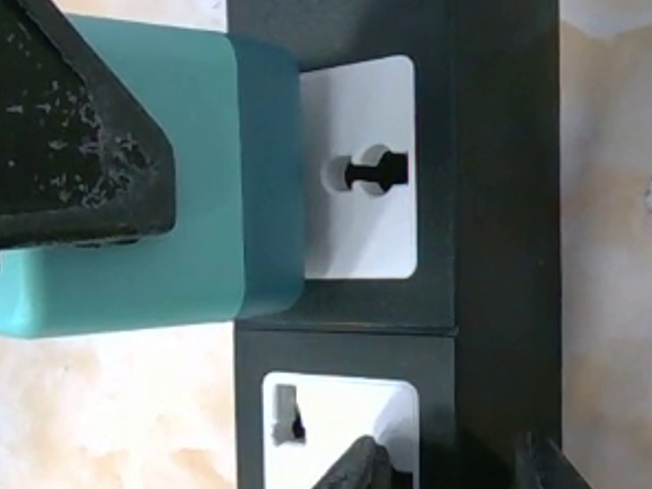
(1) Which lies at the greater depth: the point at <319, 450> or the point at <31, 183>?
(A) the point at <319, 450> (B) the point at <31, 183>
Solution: A
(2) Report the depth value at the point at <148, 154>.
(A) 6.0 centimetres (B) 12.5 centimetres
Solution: B
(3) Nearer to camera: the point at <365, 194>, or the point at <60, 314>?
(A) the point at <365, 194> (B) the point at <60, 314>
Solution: B
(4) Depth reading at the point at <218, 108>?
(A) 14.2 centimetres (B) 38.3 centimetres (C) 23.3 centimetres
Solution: A
